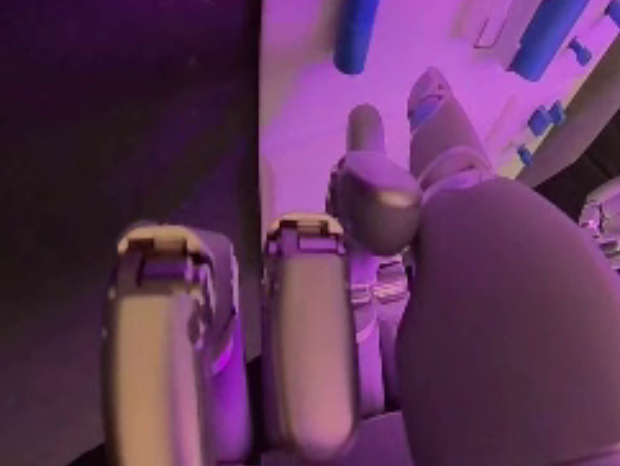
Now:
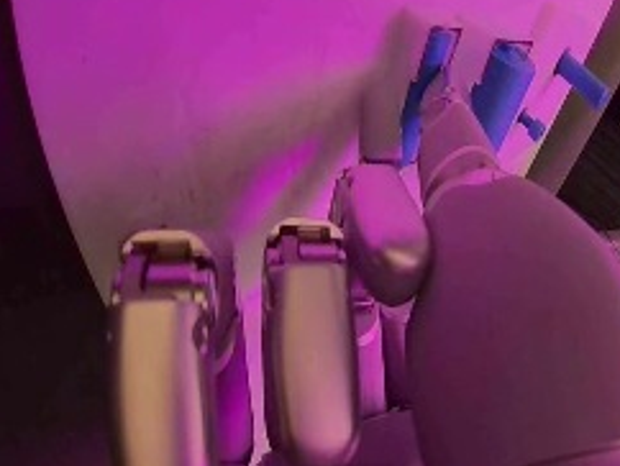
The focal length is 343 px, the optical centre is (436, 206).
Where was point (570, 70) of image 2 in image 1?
[619, 14]
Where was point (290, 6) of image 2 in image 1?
out of view
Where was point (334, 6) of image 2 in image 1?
out of view
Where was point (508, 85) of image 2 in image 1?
[569, 5]
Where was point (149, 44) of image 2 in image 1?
out of view
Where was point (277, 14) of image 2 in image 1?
out of view
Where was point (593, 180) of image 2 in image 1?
out of view
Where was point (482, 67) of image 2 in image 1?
out of view
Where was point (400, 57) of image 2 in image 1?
out of view
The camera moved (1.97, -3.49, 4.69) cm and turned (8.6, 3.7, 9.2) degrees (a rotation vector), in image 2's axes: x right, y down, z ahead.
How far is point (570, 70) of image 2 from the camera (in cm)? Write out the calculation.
Same point in image 1: (619, 14)
Lens distortion: too large to triangulate
Depth: about 24.1 cm
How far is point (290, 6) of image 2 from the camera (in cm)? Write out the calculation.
Same point in image 1: out of view, so can't triangulate
Depth: about 8.4 cm
